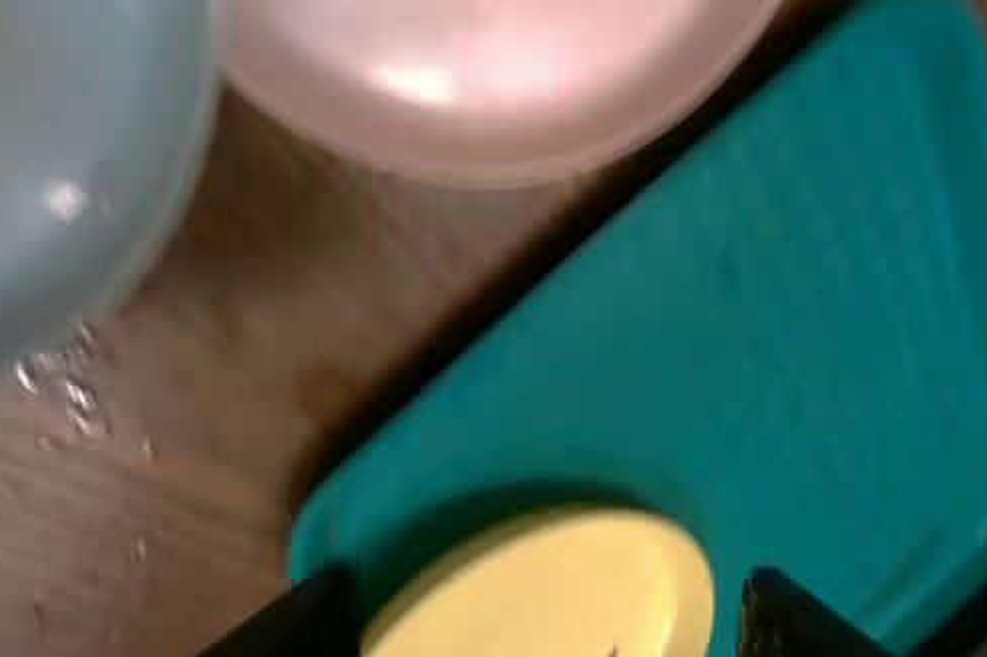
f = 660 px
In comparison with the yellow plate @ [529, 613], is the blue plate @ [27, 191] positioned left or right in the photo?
left

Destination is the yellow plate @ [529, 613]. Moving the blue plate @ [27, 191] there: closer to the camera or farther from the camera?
farther

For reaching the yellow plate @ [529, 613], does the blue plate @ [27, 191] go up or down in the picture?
down

